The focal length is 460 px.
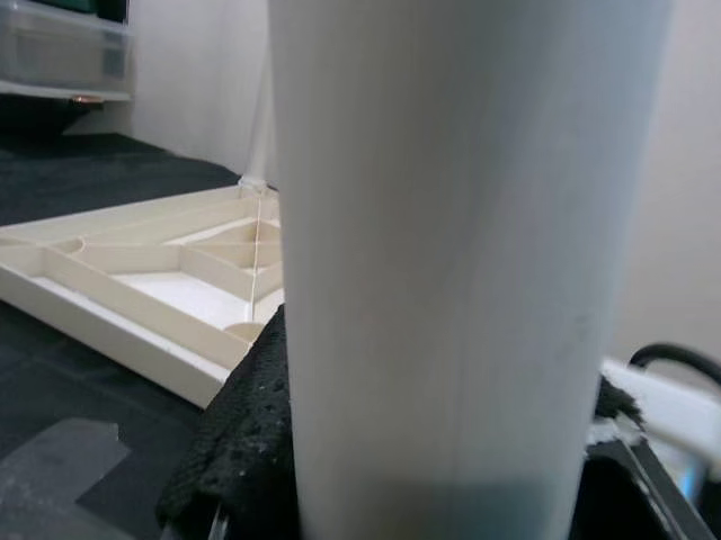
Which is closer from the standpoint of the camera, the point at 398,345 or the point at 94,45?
the point at 398,345

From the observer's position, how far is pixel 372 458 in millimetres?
63

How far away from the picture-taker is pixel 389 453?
6.3 cm

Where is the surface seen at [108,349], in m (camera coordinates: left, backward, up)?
(0.225, -0.398, -0.067)

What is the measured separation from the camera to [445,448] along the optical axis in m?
0.06

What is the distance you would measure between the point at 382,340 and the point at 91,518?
0.29 m

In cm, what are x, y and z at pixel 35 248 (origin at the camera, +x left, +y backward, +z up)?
(32.1, -44.0, 2.5)

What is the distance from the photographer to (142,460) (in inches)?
12.11

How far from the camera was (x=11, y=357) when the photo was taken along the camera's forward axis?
0.37 meters

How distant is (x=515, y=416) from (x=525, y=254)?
0.075ft

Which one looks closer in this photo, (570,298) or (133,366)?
(570,298)

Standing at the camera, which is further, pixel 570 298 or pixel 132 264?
pixel 132 264

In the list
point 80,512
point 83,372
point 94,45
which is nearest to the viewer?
point 80,512

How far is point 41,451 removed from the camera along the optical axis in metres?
0.30

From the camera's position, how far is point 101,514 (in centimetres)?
26.7

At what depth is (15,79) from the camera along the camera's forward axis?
79.7 cm

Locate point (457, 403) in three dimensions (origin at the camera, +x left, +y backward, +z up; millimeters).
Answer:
(-12, -61, -17)

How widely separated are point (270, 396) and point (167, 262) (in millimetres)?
515

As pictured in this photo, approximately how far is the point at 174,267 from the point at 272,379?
516 millimetres

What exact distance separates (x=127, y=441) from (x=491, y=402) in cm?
33.5

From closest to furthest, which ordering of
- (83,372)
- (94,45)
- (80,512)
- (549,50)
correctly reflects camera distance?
(549,50), (80,512), (83,372), (94,45)

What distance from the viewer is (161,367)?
381mm
